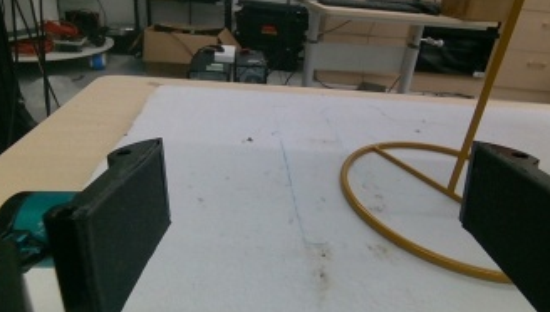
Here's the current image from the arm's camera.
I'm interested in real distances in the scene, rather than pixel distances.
point-to-point distance the point at (280,69)–the point at (238,286) - 2.85 m
point-to-point distance the point at (205,161)–the point at (237,64) - 1.49 m
point-to-point distance the point at (517,61)–the point at (450,9) - 1.58 m
closer one (the point at (280,69), the point at (238,286)) - the point at (238,286)
the point at (205,161) distance from viewpoint - 0.32 m
nearer to lens (the point at (237,64) / the point at (517,61)) - the point at (237,64)
